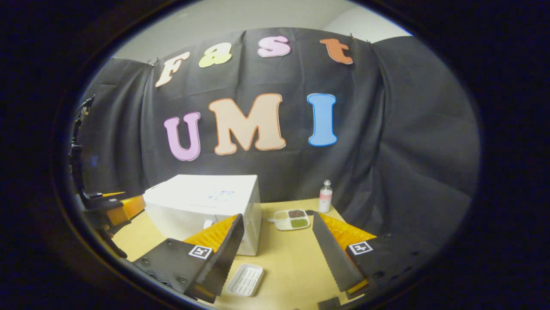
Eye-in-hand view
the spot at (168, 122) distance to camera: 61.4 cm
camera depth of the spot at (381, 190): 64.1 cm
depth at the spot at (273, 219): 58.1 cm
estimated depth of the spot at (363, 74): 52.5 cm
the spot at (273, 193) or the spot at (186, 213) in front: The spot at (186, 213)
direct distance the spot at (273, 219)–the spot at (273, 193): 18.2 cm
